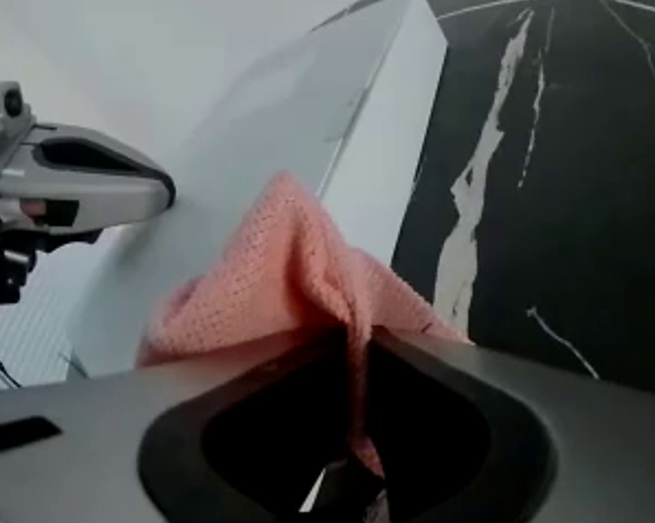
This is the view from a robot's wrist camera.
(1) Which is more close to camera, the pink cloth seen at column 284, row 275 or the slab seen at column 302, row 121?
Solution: the pink cloth
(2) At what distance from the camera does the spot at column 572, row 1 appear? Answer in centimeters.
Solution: 15.7 centimeters
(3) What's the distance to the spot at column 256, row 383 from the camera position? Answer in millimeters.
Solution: 78 millimeters
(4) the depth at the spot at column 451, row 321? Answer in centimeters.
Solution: 13.2 centimeters
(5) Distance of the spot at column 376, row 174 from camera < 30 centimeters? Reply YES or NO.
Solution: YES
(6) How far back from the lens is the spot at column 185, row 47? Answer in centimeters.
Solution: 81.4 centimeters
